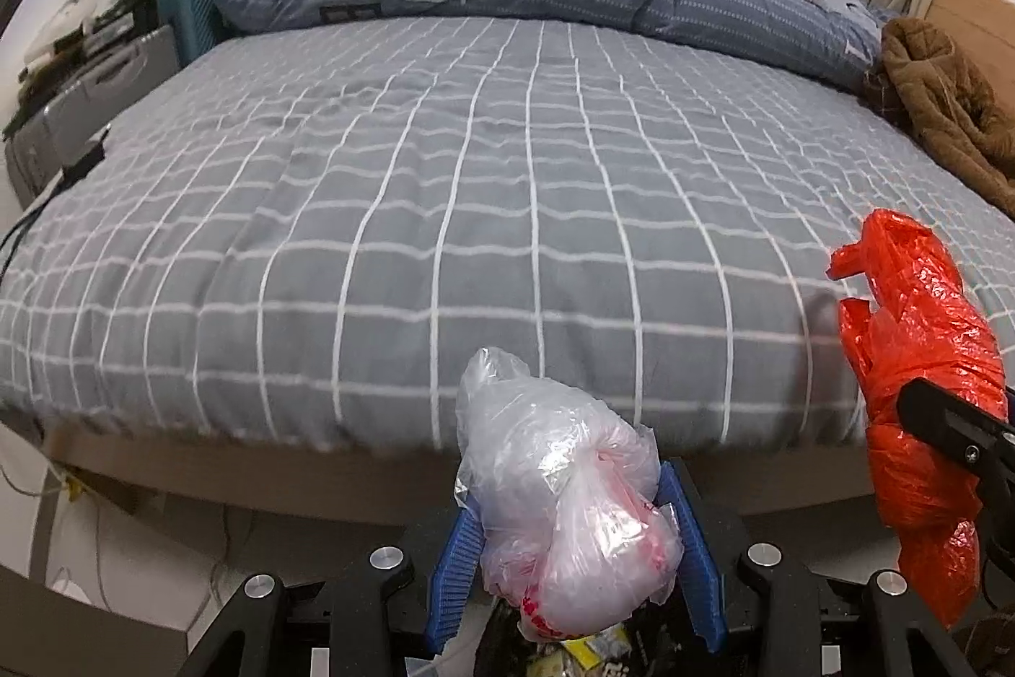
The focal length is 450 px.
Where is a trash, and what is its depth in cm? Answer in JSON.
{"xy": [559, 475], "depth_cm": 9.2}
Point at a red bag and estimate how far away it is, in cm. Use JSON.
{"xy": [923, 329], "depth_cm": 13.0}
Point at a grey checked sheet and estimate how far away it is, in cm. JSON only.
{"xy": [294, 245], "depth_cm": 20.0}
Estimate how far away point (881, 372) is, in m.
0.14
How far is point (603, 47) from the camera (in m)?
0.60
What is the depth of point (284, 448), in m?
0.21
